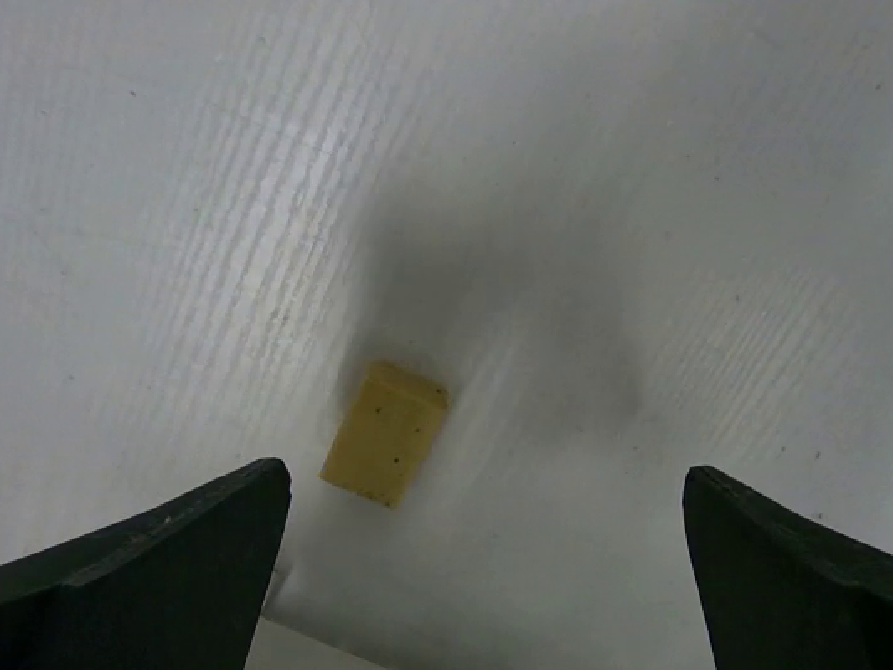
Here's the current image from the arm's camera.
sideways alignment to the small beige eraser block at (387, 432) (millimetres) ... 23 left
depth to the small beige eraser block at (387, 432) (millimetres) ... 160
